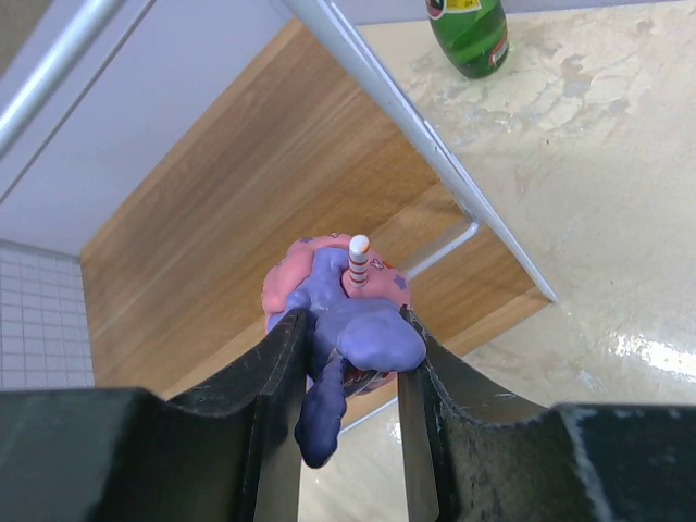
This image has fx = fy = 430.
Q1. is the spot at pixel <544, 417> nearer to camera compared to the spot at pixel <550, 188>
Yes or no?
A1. yes

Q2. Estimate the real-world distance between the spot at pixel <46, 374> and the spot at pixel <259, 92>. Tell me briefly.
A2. Estimated: 24.4 cm.

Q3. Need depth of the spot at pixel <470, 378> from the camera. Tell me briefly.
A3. 8.6 cm from the camera.

